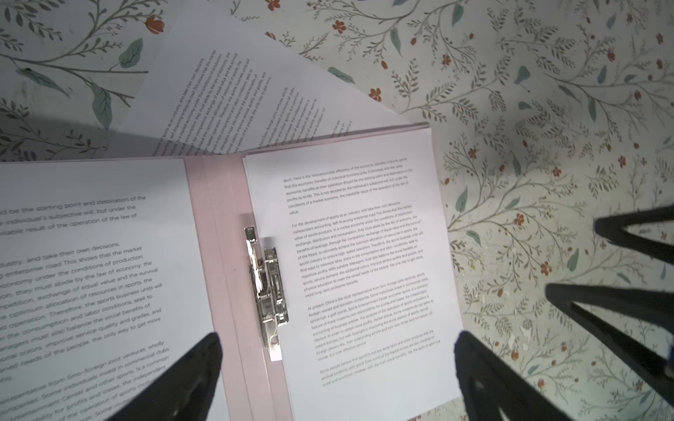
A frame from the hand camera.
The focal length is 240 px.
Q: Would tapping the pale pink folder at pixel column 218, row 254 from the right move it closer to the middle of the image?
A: No
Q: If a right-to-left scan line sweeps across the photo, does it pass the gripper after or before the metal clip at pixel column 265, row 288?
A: Before
